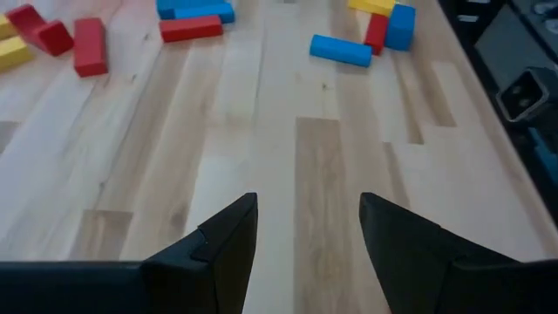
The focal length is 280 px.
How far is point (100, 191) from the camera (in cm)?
23.6
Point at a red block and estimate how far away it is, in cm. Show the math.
Pixel: (179, 30)
Opposite edges: (161, 31), (220, 24)
Span in pixels = sqrt((220 - 161)**2 + (31 - 24)**2) = 59 px
Actual span ~ 7.3 cm
Depth = focal length * actual span / span in pixels = 280 * 7.3 / 59 = 34.6 cm
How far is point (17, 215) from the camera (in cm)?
22.0
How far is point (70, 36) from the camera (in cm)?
32.3
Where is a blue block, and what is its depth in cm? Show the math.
Pixel: (342, 51)
Opposite edges: (310, 43), (371, 57)
Span in pixels = sqrt((371 - 310)**2 + (57 - 43)**2) = 63 px
Actual span ~ 7.4 cm
Depth = focal length * actual span / span in pixels = 280 * 7.4 / 63 = 32.9 cm
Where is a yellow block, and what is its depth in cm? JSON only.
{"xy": [16, 55], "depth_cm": 30.4}
